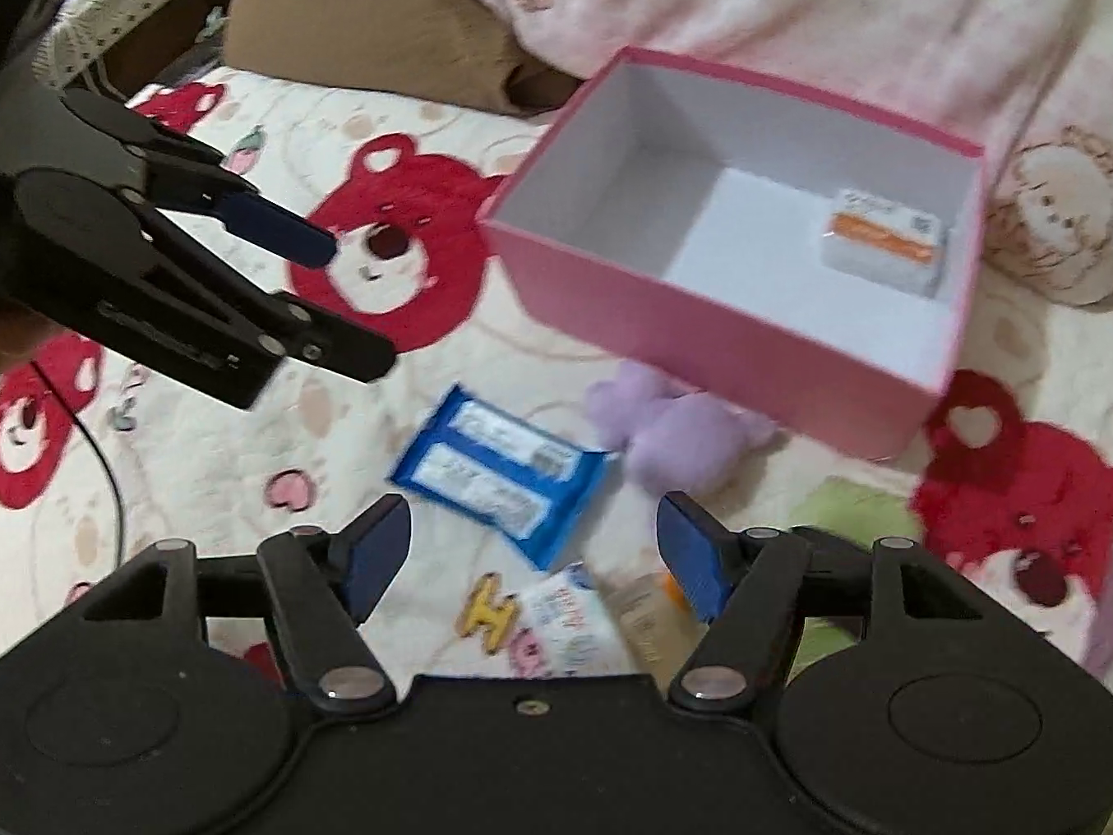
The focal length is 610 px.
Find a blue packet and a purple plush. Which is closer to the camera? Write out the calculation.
Blue packet: at (498, 473), depth ~ 38.6 cm
Purple plush: at (671, 432), depth ~ 35.0 cm
Comparison: 35.0 < 38.6
Answer: purple plush
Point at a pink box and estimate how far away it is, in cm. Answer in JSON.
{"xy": [704, 317], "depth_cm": 31.1}
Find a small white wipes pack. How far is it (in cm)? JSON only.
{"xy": [572, 621], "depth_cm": 32.3}
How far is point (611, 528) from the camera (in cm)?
36.4
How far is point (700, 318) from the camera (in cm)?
31.5
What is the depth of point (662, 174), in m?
0.493
